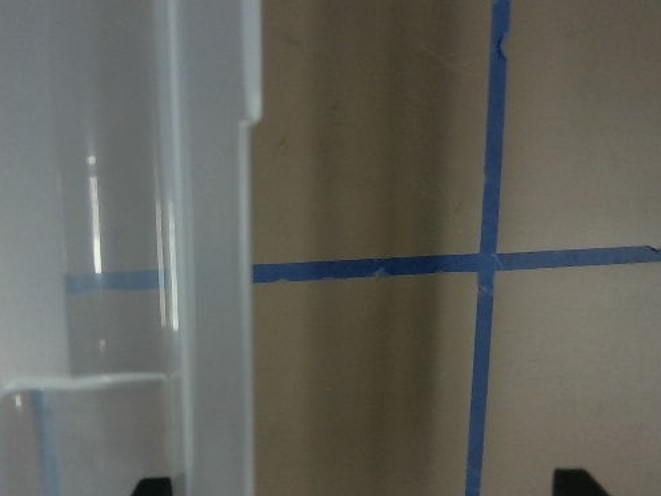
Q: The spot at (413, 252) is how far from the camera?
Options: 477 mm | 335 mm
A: 335 mm
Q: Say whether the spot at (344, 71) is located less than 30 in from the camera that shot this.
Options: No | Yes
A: Yes
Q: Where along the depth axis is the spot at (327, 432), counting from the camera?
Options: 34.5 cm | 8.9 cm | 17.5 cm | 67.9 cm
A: 34.5 cm
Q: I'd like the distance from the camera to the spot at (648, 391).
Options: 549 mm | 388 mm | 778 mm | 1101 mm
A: 388 mm
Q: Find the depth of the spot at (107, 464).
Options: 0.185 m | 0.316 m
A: 0.316 m
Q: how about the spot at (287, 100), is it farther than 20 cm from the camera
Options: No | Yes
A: Yes
